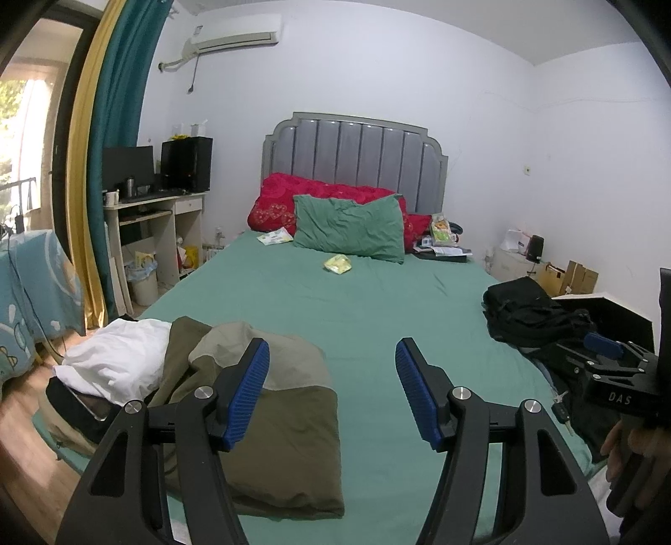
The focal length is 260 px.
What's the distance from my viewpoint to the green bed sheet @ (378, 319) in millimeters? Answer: 733 mm
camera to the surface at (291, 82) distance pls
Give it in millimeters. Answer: 1555 mm
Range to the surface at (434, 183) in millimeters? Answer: 1791 mm
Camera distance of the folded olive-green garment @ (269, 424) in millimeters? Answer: 302 mm
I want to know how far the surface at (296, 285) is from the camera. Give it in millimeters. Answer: 901 mm
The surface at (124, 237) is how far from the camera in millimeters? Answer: 1359 mm
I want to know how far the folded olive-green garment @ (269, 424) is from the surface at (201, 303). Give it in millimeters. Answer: 525 mm
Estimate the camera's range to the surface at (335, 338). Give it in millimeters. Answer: 628 mm
